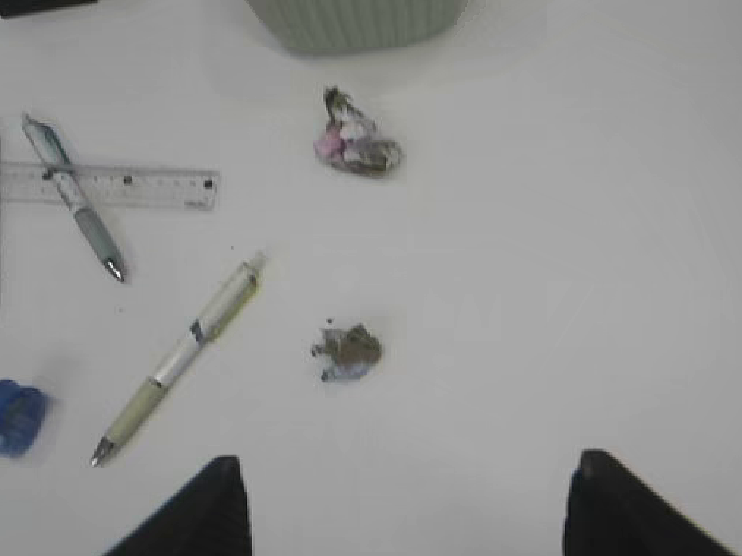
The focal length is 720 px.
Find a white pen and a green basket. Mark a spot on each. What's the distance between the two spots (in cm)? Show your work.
White pen: pixel (239, 286), depth ≈ 42.1 cm
Green basket: pixel (308, 25), depth ≈ 43.9 cm
Gap in the image plane ≈ 16.4 cm
Depth gap = 43.9 - 42.1 = 1.8 cm
Straight-line distance = √(gap in the image plane² + depth gap²) = √(16.4² + 1.8²) = 16.5 cm
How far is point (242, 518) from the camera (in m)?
0.112
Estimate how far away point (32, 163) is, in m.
0.471
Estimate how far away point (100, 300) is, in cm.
43.6
